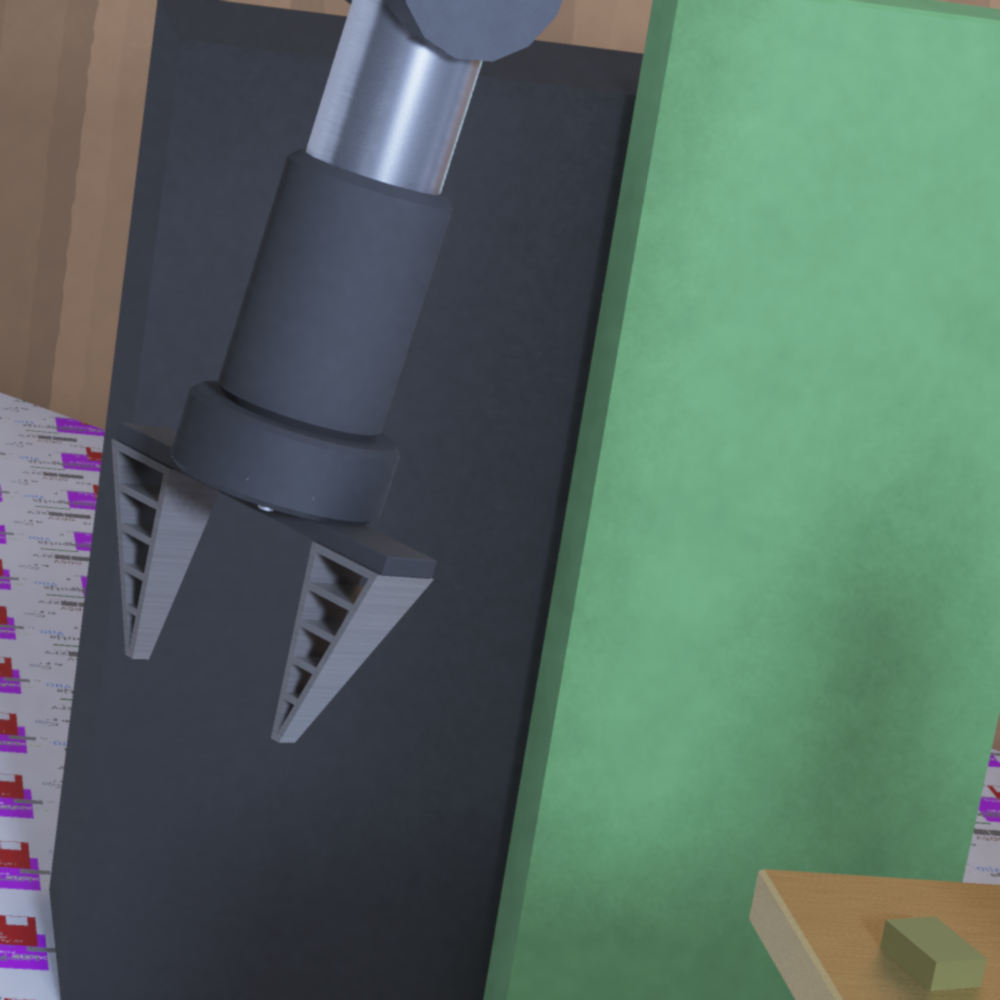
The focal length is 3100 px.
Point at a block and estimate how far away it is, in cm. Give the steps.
Position in the image: (933, 953)
Edge pixels: (891, 919), (973, 987)
Apparent size = sqrt((973 - 891)^2 + (987 - 919)^2) = 107 px
Actual size ≈ 4.8 cm
Distance from the camera = focal length * actual size / apparent size = 3100 * 4.8 / 107 = 139.1 cm
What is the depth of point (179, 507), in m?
0.974
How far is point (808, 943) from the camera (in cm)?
138.7
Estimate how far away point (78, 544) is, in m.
4.168
